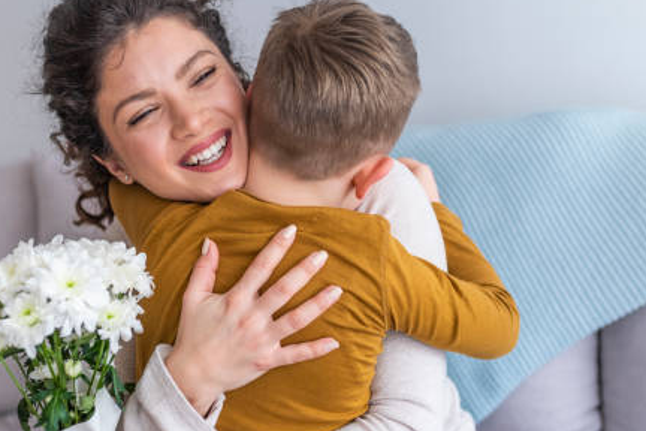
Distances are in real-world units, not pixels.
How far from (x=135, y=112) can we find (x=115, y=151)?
0.12 m

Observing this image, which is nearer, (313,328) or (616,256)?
(313,328)

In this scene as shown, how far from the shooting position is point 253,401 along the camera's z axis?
104 centimetres

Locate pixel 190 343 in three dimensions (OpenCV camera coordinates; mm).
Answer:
(-168, 162, 1006)

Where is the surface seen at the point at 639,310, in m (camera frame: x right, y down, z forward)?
(0.58, 0.17, 1.44)

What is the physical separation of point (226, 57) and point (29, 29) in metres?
1.27

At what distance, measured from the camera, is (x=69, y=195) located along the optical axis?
1985 millimetres

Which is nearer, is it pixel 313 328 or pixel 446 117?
pixel 313 328

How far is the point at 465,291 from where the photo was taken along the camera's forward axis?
104 cm

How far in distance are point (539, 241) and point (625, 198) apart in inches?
7.0

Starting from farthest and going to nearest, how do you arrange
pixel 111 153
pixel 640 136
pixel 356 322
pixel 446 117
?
pixel 446 117
pixel 640 136
pixel 111 153
pixel 356 322

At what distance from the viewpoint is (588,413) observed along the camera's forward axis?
1514 millimetres

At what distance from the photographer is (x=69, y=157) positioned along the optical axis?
4.60 ft

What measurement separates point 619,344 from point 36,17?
1808 millimetres

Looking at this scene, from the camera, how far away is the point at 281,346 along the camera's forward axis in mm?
1020

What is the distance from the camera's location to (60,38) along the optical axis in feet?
3.97

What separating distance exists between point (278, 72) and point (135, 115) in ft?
0.81

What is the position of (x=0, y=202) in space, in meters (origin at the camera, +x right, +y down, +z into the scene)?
(-0.85, -0.03, 2.11)

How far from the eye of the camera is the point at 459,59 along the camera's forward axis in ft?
6.15

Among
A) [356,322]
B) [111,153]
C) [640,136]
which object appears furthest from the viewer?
[640,136]

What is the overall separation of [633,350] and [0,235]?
61.5 inches

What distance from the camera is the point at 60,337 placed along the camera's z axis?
0.91m

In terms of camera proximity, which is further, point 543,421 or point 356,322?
point 543,421
